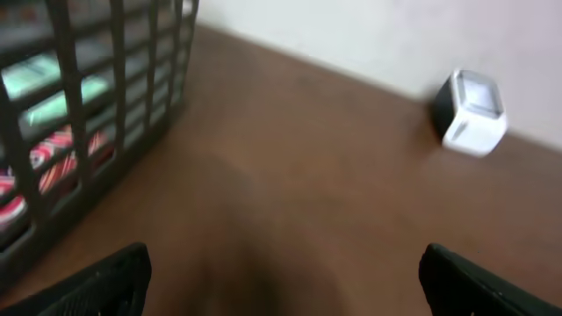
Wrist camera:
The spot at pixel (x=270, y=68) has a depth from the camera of 19.7 inches.
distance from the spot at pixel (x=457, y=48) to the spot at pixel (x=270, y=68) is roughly 13.3 inches
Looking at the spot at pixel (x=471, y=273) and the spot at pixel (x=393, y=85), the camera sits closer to the spot at pixel (x=471, y=273).
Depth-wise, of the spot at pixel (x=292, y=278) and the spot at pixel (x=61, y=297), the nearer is the spot at pixel (x=61, y=297).
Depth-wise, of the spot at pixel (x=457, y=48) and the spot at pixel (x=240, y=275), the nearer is the spot at pixel (x=240, y=275).
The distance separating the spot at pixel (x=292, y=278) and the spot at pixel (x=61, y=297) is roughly 7.9 inches.
